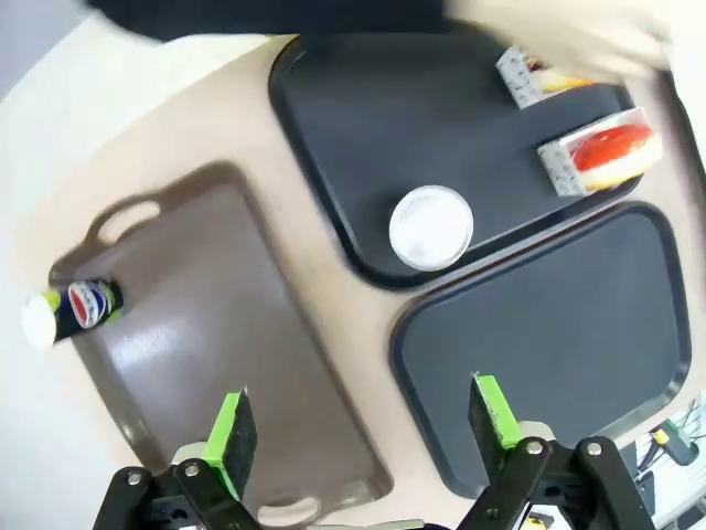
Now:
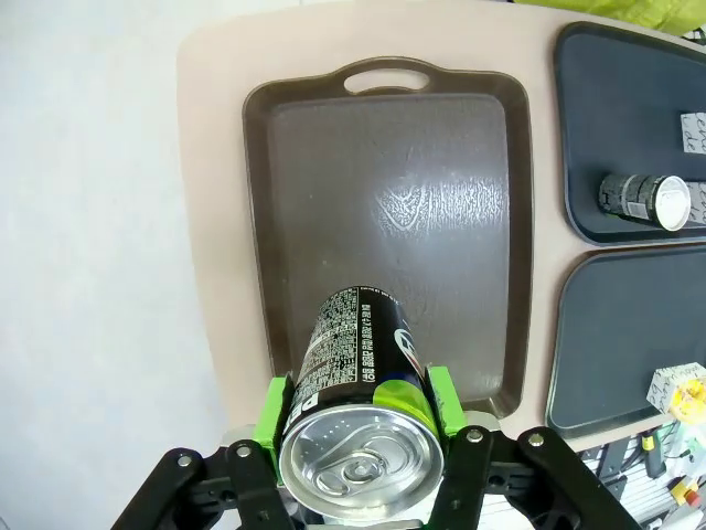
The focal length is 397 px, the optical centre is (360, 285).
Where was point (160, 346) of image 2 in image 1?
[94, 476]
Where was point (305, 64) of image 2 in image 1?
[78, 231]
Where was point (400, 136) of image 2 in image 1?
[161, 264]
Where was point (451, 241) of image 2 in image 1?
[245, 343]
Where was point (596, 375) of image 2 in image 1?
hidden
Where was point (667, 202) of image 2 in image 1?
[417, 226]
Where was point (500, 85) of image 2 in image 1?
[219, 170]
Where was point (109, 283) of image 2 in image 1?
[46, 435]
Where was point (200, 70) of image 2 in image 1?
[26, 262]
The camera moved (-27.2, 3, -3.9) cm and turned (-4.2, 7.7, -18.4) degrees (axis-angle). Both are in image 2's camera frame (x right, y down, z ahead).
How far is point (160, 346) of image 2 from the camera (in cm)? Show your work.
Match in image 1: (94, 476)
Lens distortion: too large to triangulate
Depth ~ 44.3 cm
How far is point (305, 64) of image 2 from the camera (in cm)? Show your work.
Match in image 1: (78, 231)
Lens distortion: too large to triangulate
Depth ~ 36.0 cm
